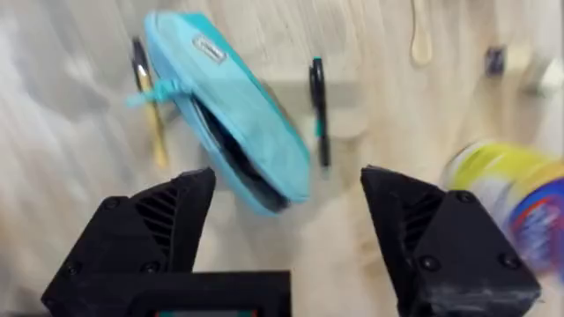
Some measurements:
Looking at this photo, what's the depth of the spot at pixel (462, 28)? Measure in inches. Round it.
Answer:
15 inches
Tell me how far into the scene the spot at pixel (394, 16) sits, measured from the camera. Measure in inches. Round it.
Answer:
15 inches
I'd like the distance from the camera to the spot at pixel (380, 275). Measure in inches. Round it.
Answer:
18 inches
